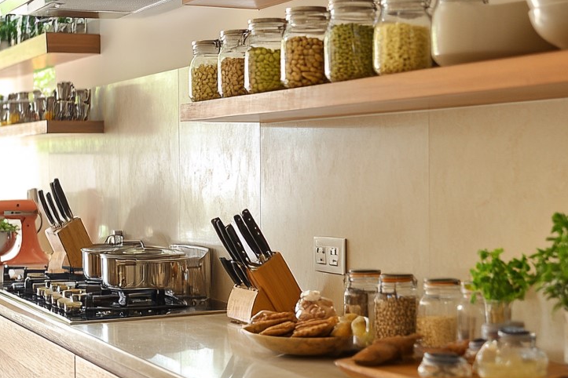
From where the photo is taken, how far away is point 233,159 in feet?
9.31

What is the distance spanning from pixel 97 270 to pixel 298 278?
2.69 feet

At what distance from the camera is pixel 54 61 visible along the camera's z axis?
453cm

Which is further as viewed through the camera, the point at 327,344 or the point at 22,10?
the point at 22,10

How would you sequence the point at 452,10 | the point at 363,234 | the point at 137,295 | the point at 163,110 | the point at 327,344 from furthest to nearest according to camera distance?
the point at 163,110, the point at 137,295, the point at 363,234, the point at 327,344, the point at 452,10

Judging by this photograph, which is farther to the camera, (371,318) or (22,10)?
(22,10)

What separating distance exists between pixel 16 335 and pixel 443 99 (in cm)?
161

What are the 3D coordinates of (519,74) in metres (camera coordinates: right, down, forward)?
(0.34, -0.17, 1.40)

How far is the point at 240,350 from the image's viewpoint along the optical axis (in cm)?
206

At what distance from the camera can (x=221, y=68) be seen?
2.30 m

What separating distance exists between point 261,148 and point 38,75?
265cm

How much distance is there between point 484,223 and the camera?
190 cm

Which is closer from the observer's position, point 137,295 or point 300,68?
point 300,68

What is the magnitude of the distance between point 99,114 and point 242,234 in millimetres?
1710

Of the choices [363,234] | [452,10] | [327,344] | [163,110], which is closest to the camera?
[452,10]

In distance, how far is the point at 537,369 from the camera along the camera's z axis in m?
1.47

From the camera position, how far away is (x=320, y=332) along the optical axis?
6.33 ft

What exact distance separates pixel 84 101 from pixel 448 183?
7.63 ft

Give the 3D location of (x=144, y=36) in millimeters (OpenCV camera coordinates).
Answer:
(-529, -581, 3623)

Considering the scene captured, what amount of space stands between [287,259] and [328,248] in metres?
0.21

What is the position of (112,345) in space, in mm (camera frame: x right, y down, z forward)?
(-376, 344, 2101)

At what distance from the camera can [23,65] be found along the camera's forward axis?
4604 mm

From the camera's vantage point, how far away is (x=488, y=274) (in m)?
1.71
